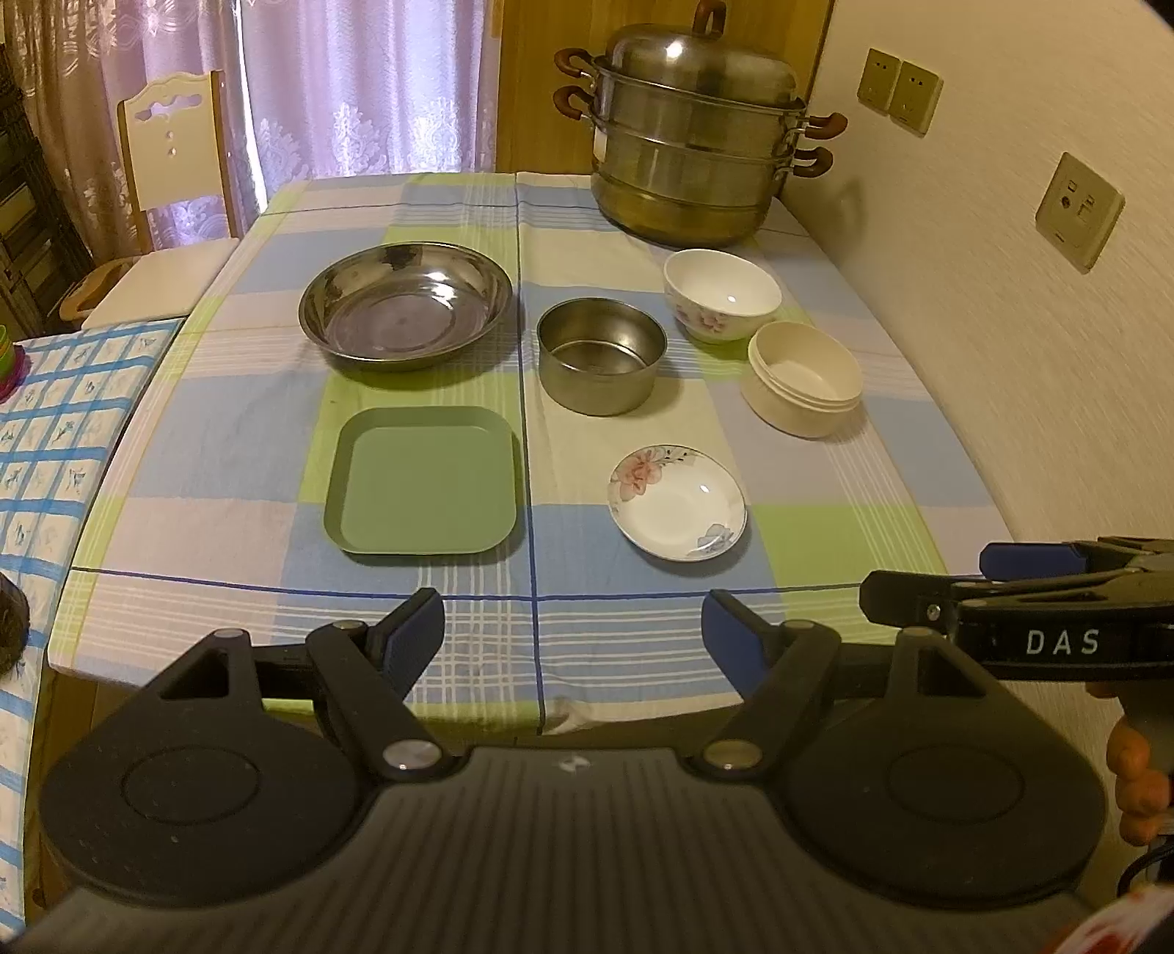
**Which one's further back, the small steel bowl @ [602, 354] or the floral saucer?**
the small steel bowl

**What's the minimum gripper opening that fits around the green square plate @ [424, 481]? A rough figure will do.**
15 centimetres

**For the floral white bowl @ [721, 294] and the chair, whose distance to the camera is larger?**
the chair

**What distance is the green square plate @ [424, 481] from the camera at? A rough figure will do.**
41 centimetres

**Say the depth of the tall steel steamer pot. A rough figure will do.**
55 centimetres

**For this image, determine the depth of the wide steel plate @ [406, 305]. A rough figure will do.**
54 centimetres

